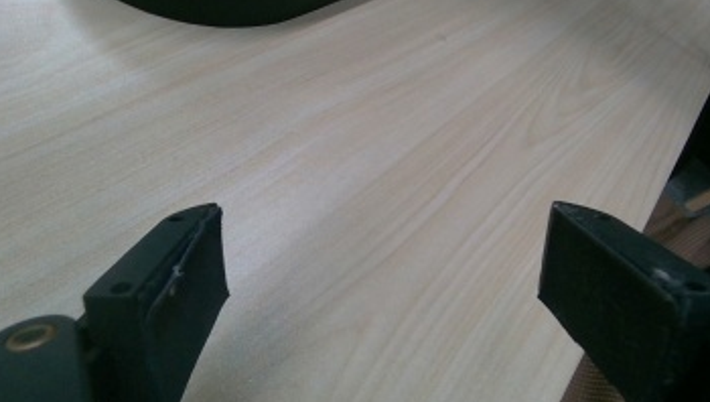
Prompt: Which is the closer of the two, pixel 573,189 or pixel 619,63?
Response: pixel 573,189

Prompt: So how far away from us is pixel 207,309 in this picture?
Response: Close to 9.0 cm.

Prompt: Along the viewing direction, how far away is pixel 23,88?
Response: I'd estimate 15.7 cm.

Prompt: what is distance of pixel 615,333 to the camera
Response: The camera is 7.5 cm from pixel 615,333.

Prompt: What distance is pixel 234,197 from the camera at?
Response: The camera is 16.3 cm from pixel 234,197.

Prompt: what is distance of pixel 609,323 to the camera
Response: Maybe 7.6 cm.

